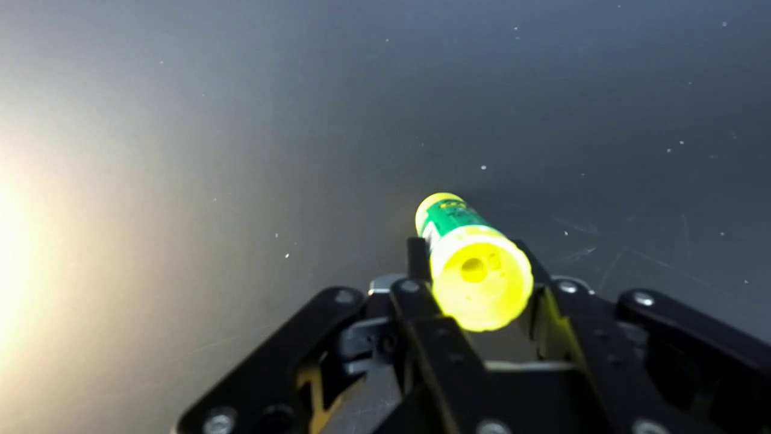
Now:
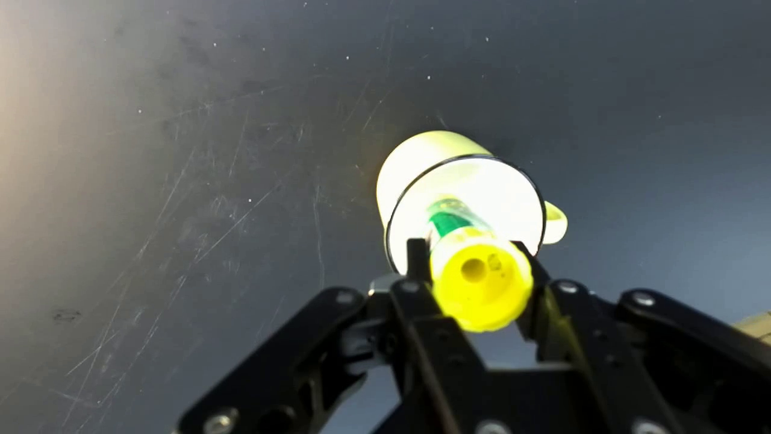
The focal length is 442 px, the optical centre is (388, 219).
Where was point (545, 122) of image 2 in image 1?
out of view
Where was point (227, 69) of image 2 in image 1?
hidden
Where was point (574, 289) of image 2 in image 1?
on the gripper
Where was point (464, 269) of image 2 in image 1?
moved
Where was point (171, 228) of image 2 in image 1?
out of view
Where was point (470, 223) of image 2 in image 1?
moved
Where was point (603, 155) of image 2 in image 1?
out of view
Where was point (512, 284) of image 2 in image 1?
moved
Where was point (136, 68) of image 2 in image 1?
hidden
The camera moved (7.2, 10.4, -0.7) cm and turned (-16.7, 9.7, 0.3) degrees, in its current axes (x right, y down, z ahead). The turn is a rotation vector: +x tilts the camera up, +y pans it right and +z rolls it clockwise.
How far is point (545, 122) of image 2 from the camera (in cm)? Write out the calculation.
In image 1: out of view, so can't triangulate
Depth by eye ≈ 32.4 cm
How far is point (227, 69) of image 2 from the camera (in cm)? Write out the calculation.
In image 1: hidden, so can't triangulate
Depth by eye ≈ 27.8 cm
